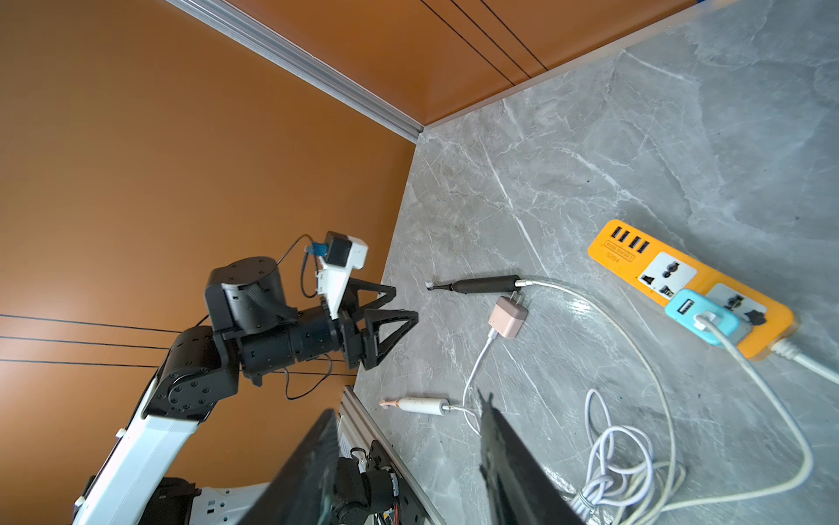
> If the orange power strip were pushed directly away from the plug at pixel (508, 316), would it move to the left or right in the image?
Right
> Suppose the plug is pushed on its left side, camera view. Does it slide toward the orange power strip?
Yes
